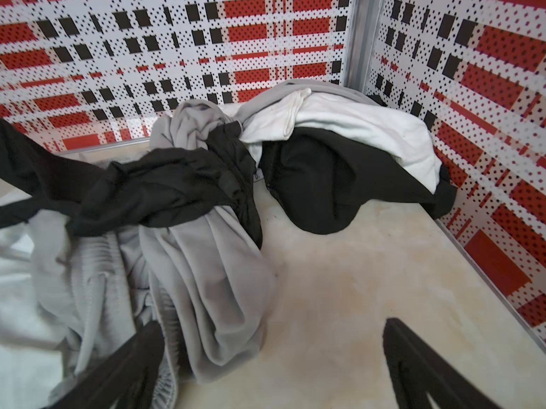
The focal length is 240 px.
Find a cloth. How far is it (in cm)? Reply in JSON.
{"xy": [324, 172], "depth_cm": 29.2}
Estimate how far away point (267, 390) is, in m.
0.191
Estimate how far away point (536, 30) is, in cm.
20.8
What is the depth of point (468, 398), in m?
0.061
